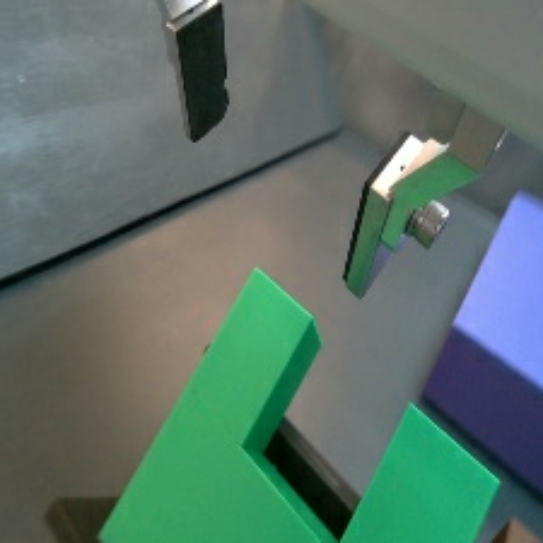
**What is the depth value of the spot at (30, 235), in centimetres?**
I'd estimate 25.5 centimetres.

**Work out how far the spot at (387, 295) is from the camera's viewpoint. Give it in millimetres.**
I'd say 332 millimetres.

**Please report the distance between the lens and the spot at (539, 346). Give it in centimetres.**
Approximately 23.6 centimetres.

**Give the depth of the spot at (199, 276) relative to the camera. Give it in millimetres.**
It's 296 millimetres away.

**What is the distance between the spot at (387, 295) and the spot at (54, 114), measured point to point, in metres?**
My estimate is 0.292 metres.

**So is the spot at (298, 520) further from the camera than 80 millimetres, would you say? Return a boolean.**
true

